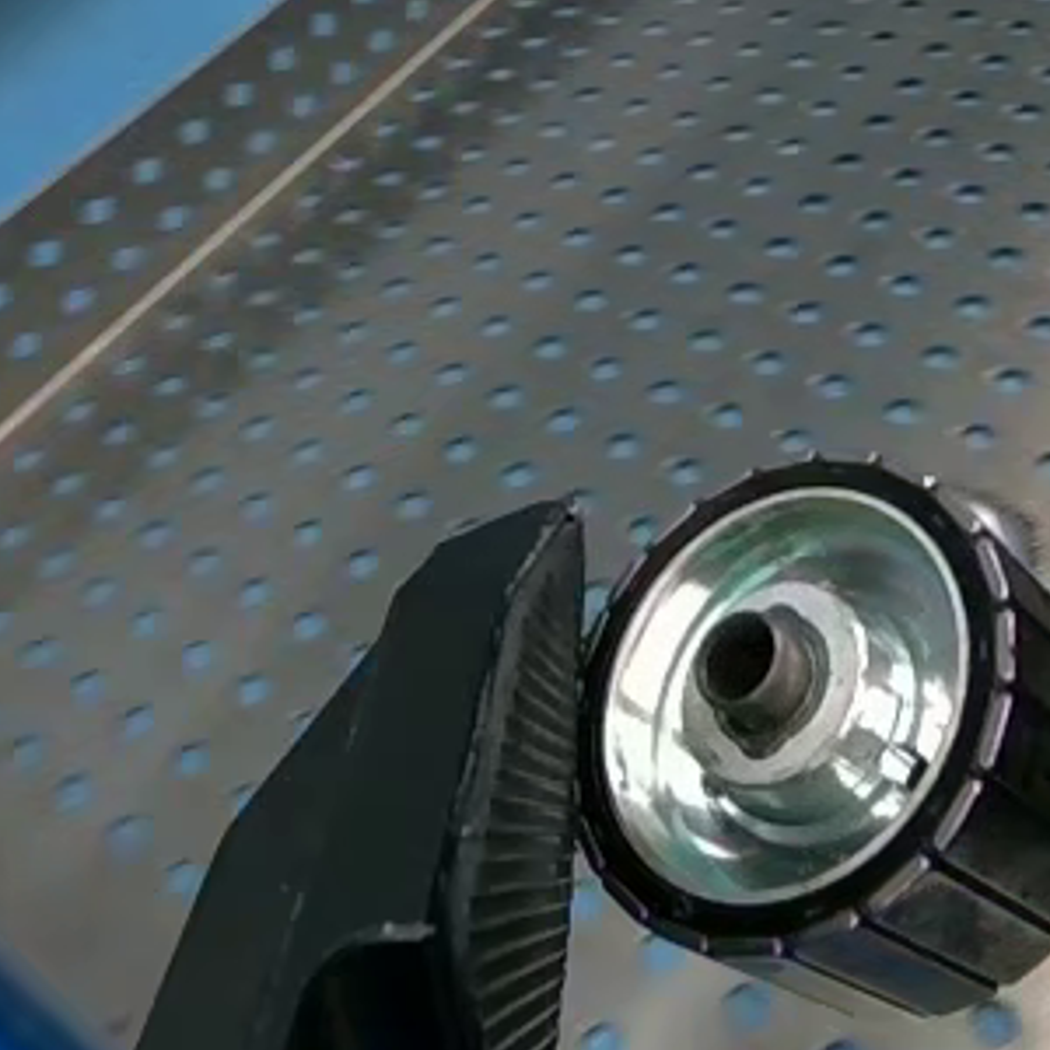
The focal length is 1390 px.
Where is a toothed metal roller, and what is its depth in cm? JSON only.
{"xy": [845, 785], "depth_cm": 9.2}
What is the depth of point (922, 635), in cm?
9.5
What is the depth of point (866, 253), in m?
0.284
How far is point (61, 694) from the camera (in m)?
0.245
